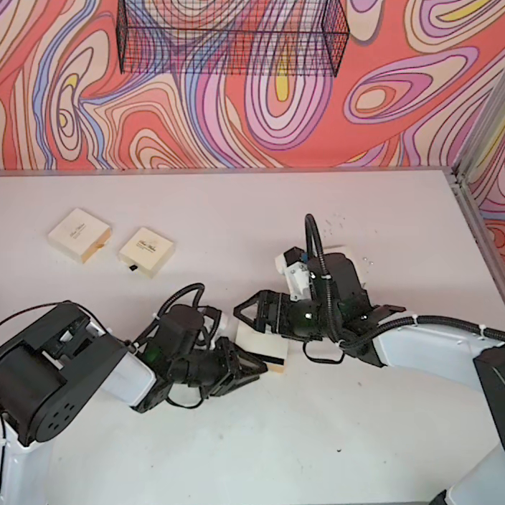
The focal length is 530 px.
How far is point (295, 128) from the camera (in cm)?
117.8
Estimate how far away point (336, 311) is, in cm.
72.7
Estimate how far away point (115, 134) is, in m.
1.181
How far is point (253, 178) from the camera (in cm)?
125.7
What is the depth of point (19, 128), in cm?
116.3
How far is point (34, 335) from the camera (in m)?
0.552
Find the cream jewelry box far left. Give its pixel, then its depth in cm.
(81, 234), 106.5 cm
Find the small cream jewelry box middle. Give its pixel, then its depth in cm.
(145, 251), 104.3 cm
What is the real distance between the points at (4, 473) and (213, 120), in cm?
81.1
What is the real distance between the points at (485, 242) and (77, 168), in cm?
93.3
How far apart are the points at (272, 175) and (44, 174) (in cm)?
54.8
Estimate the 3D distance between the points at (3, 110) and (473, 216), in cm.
107.5
